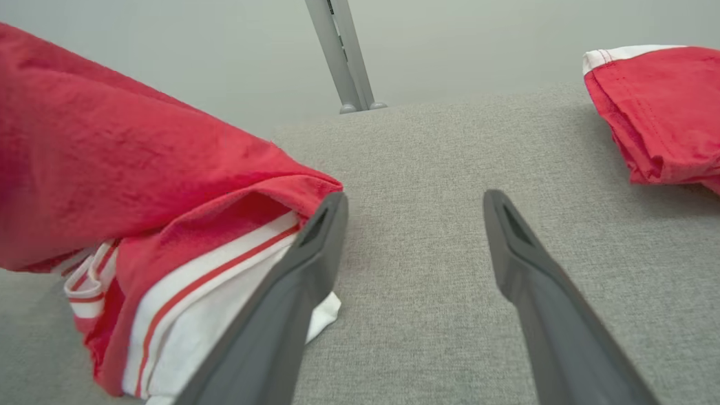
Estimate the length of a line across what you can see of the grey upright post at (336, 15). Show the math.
Physical size ≈ 7.7 cm
Endpoints: (313, 23), (351, 11)
Size in the image = √((351 - 313)² + (23 - 11)²) = 40 px
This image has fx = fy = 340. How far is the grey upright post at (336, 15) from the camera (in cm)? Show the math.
Depth = focal length · physical size / size in the image = 340 · 7.7 / 40 = 65.5 cm
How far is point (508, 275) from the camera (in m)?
0.085
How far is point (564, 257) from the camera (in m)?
0.197
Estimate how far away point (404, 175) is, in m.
0.286
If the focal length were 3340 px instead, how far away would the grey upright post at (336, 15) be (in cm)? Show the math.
Depth = focal length · physical size / size in the image = 3340 · 7.7 / 40 = 643.0 cm
